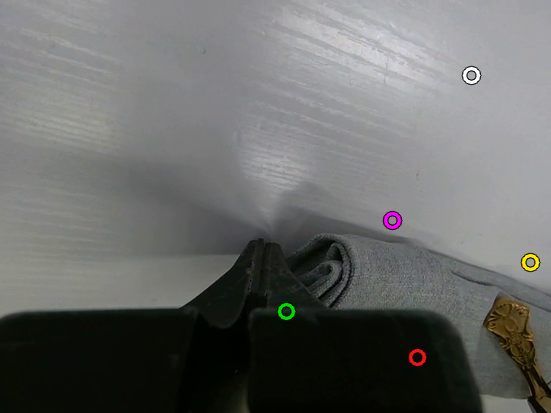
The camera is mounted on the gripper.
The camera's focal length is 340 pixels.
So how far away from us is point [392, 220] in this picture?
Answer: 6.4 inches
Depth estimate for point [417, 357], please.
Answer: 1.2 inches
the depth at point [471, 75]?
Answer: 5.1 inches
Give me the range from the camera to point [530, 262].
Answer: 8.4 inches
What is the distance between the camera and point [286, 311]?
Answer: 1.4 inches
